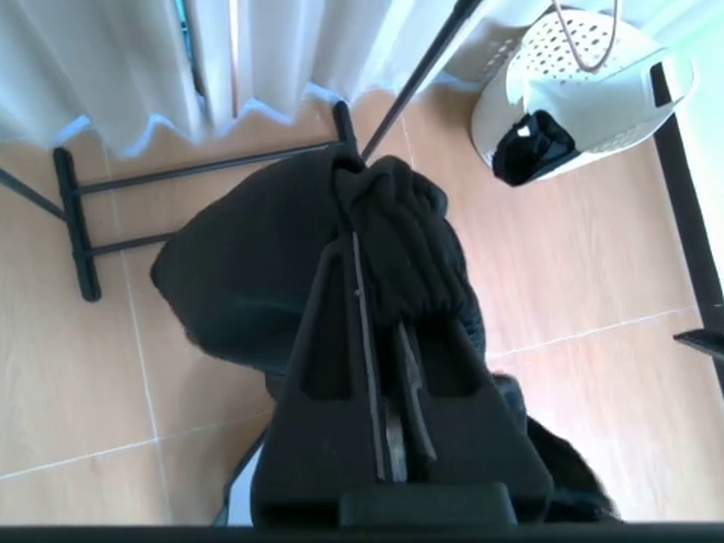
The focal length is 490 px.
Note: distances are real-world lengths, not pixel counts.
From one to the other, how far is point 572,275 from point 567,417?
16.58 inches

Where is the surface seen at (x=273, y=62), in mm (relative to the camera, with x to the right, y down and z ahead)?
(-202, -473, 1103)

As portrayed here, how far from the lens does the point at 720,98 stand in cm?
143.9

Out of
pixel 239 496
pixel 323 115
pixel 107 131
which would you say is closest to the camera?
pixel 239 496

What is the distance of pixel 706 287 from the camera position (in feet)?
5.210

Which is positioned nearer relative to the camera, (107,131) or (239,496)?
(239,496)

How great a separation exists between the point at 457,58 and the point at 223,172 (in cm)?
72.7

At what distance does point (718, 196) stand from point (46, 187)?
188.6 cm

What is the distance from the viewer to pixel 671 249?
1.629m

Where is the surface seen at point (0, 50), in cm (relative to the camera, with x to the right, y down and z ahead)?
(-65.9, -40.3, 85.2)

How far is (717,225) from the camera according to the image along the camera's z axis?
152.9 cm

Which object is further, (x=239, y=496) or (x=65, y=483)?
(x=65, y=483)

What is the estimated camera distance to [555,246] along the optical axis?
60.49 inches

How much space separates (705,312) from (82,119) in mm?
1911

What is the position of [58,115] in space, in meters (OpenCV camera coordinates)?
(-0.732, -0.376, 1.136)

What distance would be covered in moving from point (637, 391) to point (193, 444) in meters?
1.301

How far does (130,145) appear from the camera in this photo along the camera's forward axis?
1.276 m

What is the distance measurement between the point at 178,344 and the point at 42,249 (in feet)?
1.385

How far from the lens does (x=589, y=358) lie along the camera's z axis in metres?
1.513

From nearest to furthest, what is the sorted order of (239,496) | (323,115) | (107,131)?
(239,496) < (107,131) < (323,115)

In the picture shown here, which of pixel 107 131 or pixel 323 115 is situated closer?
pixel 107 131

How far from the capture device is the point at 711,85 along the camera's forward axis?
1.454 metres

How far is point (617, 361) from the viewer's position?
1.533 metres
